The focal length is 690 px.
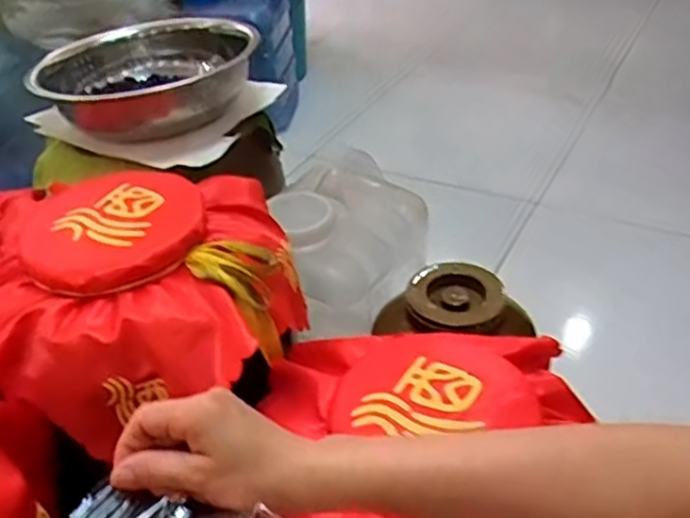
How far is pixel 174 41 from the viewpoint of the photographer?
3.307 feet

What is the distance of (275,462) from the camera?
0.361 meters

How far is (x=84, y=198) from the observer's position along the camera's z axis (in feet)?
2.459

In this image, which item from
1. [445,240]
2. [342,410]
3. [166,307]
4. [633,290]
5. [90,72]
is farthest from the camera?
[445,240]

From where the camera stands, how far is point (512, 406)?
0.587 m

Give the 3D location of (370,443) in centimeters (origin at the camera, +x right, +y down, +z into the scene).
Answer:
(1.3, 9.7, 36.2)

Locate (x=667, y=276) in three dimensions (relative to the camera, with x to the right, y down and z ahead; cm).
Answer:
(64.7, 3.6, 136.7)

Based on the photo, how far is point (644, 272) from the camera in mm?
1389

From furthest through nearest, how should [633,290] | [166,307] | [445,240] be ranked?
[445,240] → [633,290] → [166,307]

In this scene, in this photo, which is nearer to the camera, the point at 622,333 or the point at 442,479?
the point at 442,479

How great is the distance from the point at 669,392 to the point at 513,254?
507 millimetres

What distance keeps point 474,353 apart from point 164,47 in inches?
26.54

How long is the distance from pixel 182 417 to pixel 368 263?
0.551m

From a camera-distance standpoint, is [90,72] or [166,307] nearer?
[166,307]

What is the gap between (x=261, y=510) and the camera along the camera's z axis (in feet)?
1.116

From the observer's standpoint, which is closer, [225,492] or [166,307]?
[225,492]

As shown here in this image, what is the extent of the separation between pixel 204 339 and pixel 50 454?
19.7 cm

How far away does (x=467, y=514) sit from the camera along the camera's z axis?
338 millimetres

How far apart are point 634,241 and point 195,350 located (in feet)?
3.238

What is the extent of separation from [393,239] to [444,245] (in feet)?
2.620

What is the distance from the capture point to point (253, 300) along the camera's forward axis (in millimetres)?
702

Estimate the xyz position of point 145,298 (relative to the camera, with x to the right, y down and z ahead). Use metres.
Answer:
(-0.192, 0.038, 0.664)

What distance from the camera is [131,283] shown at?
66.4 centimetres
